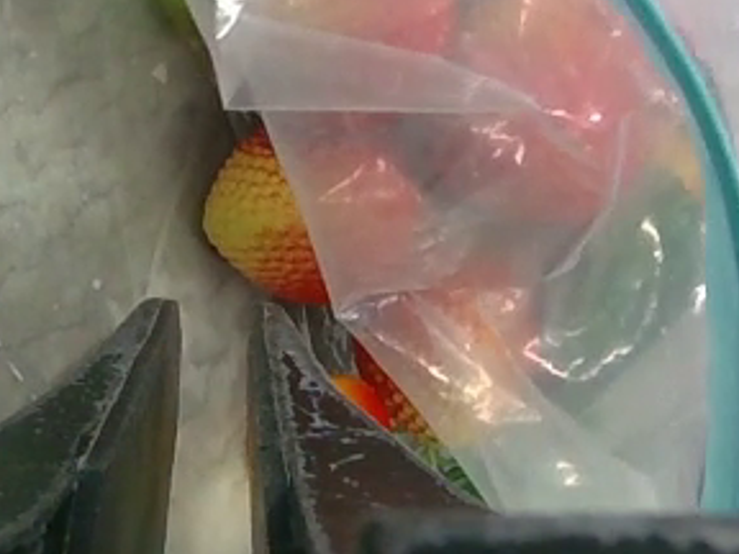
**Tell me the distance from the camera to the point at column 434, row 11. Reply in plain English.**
I'd say 16.5cm.

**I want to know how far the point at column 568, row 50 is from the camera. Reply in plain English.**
Around 17.2cm.

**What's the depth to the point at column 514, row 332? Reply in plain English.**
The depth is 17.7cm.

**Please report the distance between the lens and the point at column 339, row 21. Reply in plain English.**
Looks like 16.0cm.

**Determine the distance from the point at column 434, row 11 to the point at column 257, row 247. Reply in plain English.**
5.2cm

